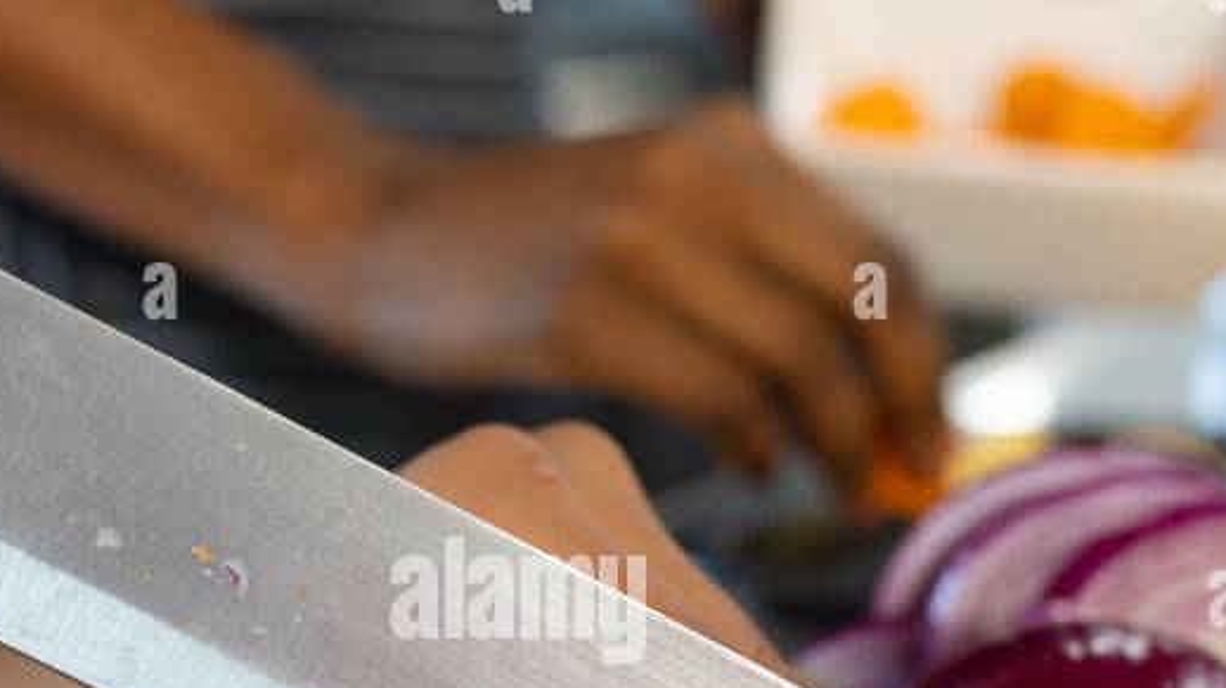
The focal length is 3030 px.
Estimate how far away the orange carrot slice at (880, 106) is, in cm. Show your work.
Edges: (826, 115), (923, 115)
Physical size ≈ 2.5 cm
Apparent size = 923 − 826 = 97 px
Distance from the camera = focal length × physical size ÷ apparent size = 3030 × 2.5 ÷ 97 = 78.1 cm
